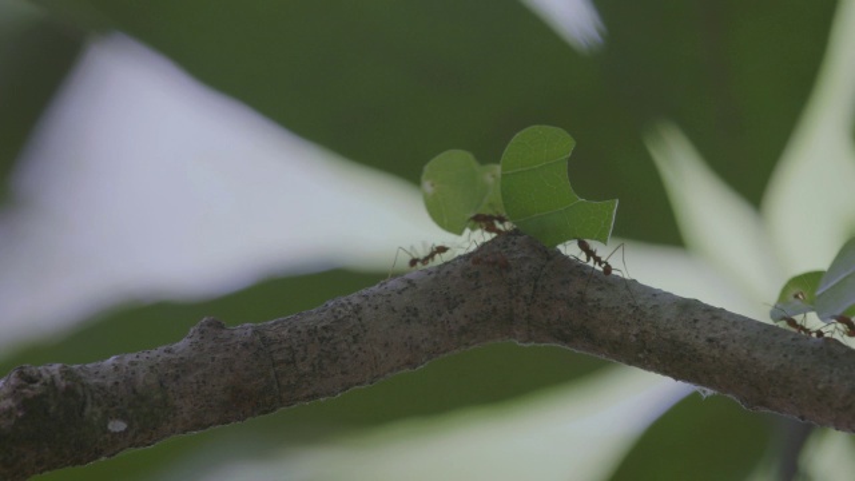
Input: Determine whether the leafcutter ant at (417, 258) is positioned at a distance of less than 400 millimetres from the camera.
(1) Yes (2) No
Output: (1)
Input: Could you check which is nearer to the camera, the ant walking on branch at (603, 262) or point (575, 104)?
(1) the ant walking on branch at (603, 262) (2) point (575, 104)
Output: (1)
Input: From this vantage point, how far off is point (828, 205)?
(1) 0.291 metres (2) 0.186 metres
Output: (1)
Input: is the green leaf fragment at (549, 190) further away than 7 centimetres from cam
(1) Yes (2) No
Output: (1)
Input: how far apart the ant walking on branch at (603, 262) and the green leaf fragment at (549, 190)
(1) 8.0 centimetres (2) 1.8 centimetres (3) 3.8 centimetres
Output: (2)
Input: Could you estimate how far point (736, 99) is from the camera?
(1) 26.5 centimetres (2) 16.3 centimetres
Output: (1)
